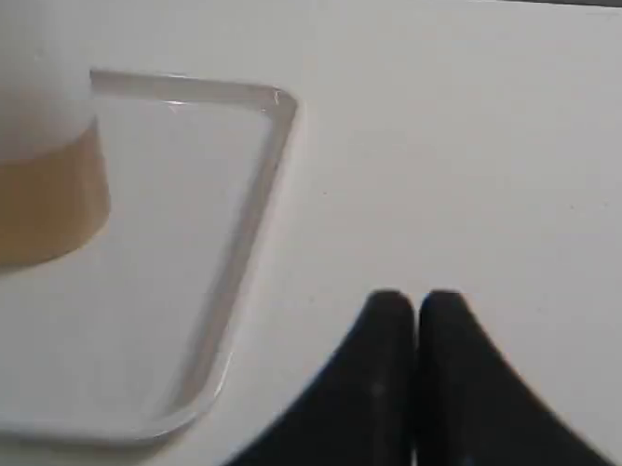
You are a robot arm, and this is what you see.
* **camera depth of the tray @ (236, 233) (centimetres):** 41.8
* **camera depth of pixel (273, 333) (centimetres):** 36.6
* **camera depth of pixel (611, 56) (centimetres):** 60.4
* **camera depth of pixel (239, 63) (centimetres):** 55.7
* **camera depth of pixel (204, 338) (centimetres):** 36.3
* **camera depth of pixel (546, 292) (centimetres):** 39.2
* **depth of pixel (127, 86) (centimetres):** 52.2
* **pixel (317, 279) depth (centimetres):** 39.3
